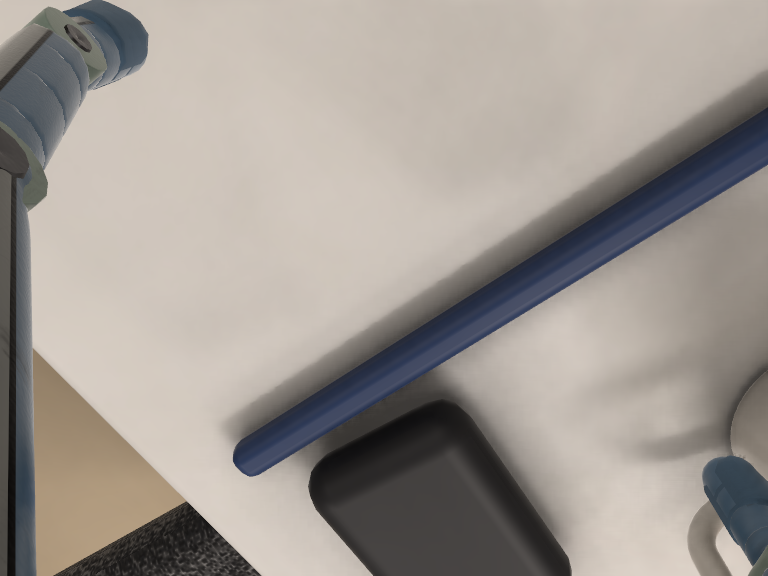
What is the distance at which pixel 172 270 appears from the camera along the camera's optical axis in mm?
259

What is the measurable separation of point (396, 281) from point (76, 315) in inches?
5.22

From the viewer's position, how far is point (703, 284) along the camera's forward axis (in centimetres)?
26.0

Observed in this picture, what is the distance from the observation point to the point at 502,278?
25.1 cm

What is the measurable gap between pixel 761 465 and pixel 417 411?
13.8cm

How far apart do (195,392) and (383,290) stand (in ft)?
0.313

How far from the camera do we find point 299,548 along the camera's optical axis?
319 mm

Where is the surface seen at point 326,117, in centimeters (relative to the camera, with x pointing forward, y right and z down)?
(23.4, -2.1, -6.1)

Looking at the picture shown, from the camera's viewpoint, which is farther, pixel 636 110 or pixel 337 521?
pixel 337 521

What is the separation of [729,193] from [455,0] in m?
0.125

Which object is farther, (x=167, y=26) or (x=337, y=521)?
(x=337, y=521)

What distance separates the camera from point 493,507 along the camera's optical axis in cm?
27.0

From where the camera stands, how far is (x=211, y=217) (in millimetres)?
250

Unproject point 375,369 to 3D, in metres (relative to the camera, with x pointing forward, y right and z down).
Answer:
(0.261, -0.003, 0.033)

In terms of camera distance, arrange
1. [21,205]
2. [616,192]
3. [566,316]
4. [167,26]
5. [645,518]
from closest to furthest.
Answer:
[21,205] < [167,26] < [616,192] < [566,316] < [645,518]

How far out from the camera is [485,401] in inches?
11.16

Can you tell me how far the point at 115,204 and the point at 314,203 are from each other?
0.076 meters

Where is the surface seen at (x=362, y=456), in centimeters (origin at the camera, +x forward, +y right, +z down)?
(26.9, -0.9, 7.0)

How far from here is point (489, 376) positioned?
0.913 feet

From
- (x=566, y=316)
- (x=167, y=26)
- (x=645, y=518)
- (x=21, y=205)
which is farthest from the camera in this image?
(x=645, y=518)

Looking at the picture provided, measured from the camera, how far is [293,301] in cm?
26.5

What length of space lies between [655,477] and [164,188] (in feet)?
0.815
